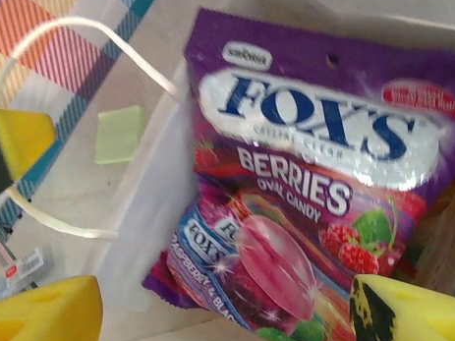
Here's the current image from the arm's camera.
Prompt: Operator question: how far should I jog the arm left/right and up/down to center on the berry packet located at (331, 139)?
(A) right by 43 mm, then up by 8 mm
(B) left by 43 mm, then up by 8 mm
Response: (A) right by 43 mm, then up by 8 mm

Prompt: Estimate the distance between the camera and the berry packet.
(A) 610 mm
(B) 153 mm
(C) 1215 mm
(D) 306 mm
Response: (B) 153 mm

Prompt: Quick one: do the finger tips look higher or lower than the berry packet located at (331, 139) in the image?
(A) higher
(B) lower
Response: (B) lower

